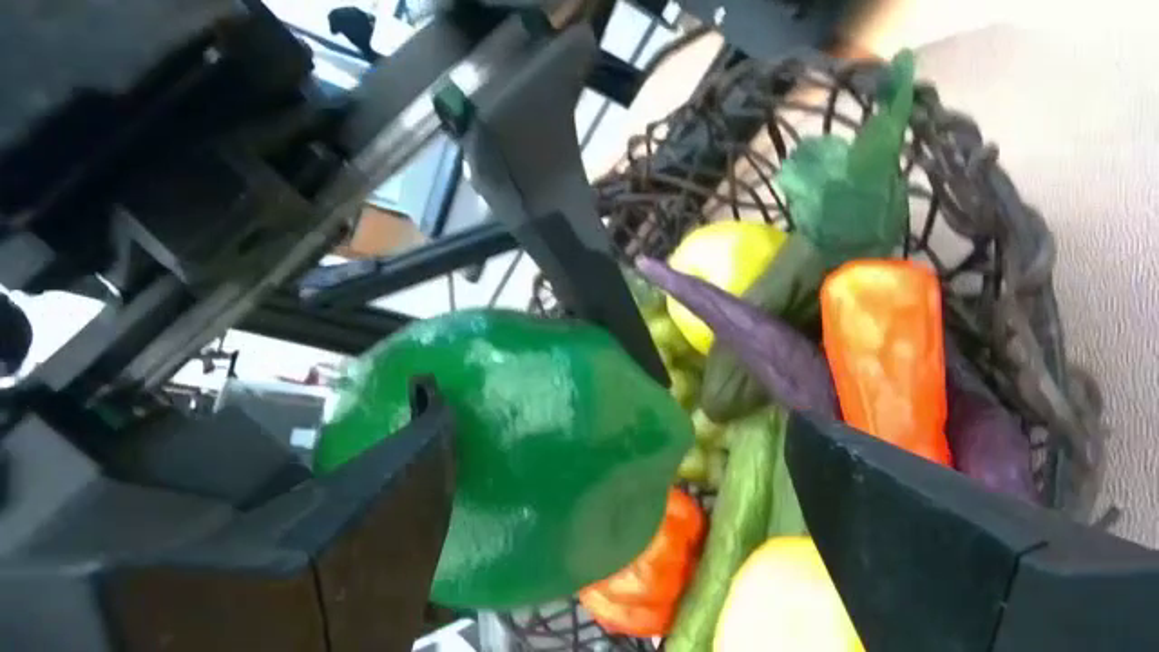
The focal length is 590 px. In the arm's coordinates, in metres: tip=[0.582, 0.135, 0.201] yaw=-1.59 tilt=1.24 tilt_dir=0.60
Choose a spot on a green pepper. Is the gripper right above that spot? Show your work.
Green pepper: at (526, 444)
Where the gripper would land: (1102, 536)
Error right in the picture ≈ -0.011 m
Error up in the picture ≈ -0.002 m
Picture right, in the arm's axes = (cos(yaw), sin(yaw)) = (cos(-1.59), sin(-1.59)) = (-0.019, -1.000)
Picture up, in the arm's axes = (-sin(yaw), cos(yaw)) = (1.000, -0.019)
Move = error right × picture right + error up × picture up = -0.011 × (-0.019, -1.000) + (-0.002) × (1.000, -0.019) = (-0.002, 0.011) m
Goal = tip + move = (0.582, 0.135) + (-0.002, 0.011) = (0.580, 0.146) m
Distance to move = √((-0.002)² + 0.011²) = 0.011 m
Lined up (within 0.02 m)? 0.011 < 0.02, so yes
